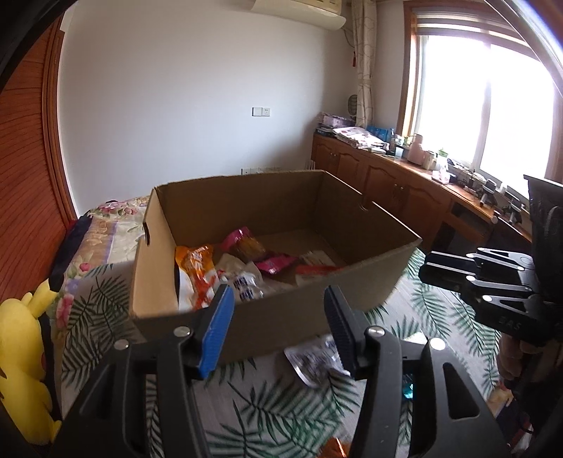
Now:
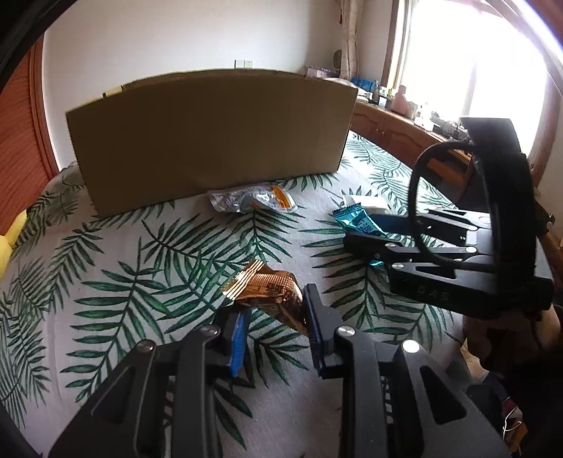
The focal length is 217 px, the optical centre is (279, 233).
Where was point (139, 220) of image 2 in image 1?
[225, 381]
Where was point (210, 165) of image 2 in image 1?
[290, 336]
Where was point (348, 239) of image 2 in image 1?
hidden
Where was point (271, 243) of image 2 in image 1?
[346, 398]
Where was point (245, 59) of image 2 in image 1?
[263, 106]
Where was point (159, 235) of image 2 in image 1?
[252, 399]
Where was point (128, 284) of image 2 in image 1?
[240, 444]
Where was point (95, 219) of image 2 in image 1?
hidden
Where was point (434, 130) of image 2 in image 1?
[450, 182]
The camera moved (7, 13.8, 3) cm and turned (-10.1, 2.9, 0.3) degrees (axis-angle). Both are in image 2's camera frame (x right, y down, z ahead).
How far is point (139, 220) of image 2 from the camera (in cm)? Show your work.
In image 1: (225, 381)
Lens distortion: too large to triangulate
Depth by eye: about 18.1 cm
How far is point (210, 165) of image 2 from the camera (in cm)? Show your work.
In image 1: (290, 336)
Lens distortion: too large to triangulate
Depth by eye: about 19.9 cm
